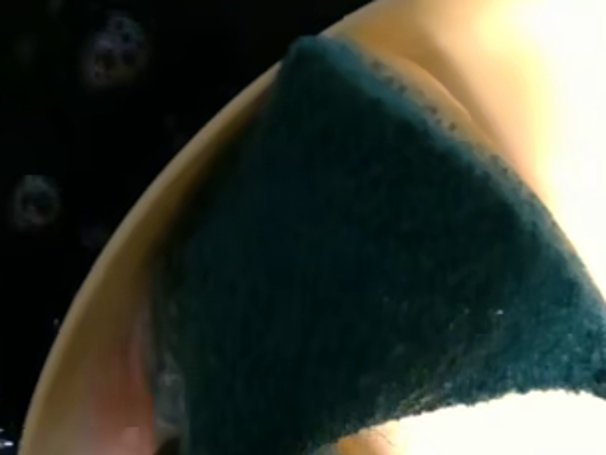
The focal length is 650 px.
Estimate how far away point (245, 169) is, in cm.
9.0
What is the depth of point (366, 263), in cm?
8.9
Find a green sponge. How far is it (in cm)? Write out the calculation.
Pixel: (378, 295)
Opposite edges: (162, 364), (529, 192)
Span in pixels = √((529 − 162)² + (364 − 192)²) = 405 px
True span ≈ 6.1 cm
Distance from the camera = focal length × true span ÷ span in pixels = 650 × 6.1 ÷ 405 = 9.8 cm
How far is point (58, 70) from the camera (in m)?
0.09
